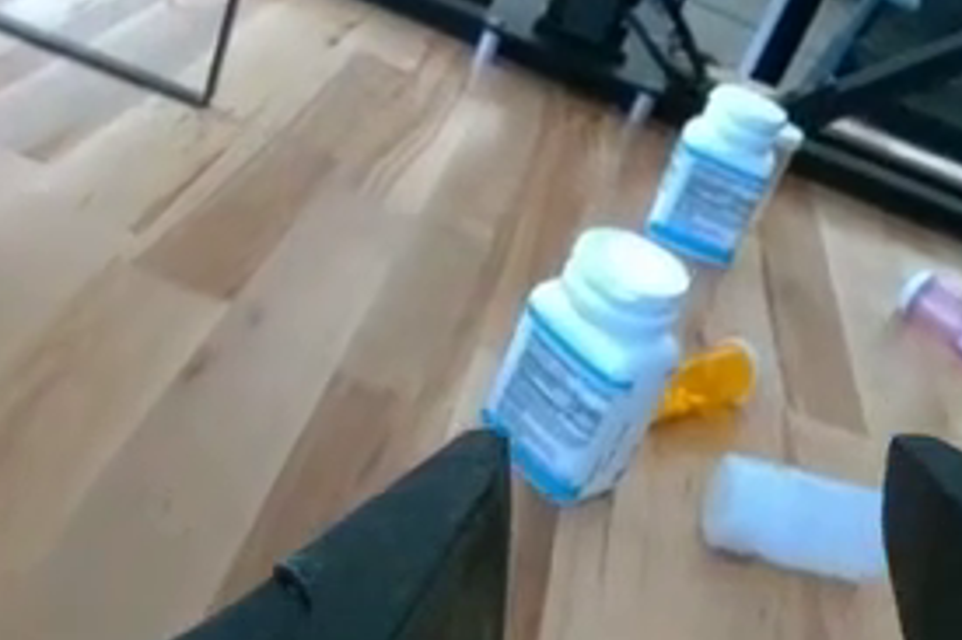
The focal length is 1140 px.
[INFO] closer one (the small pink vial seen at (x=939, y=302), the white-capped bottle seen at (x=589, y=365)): The white-capped bottle.
